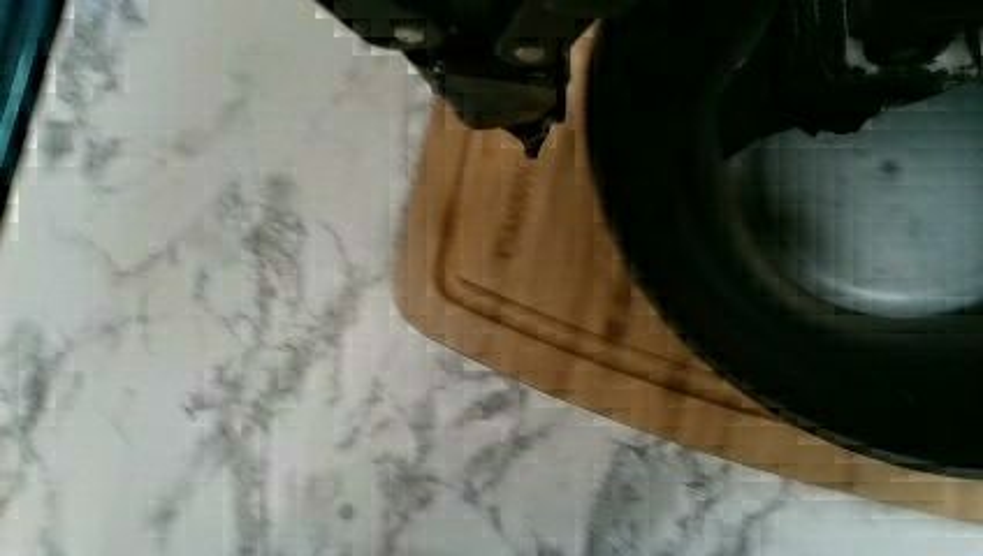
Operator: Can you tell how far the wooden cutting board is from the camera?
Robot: About 9.7 inches.
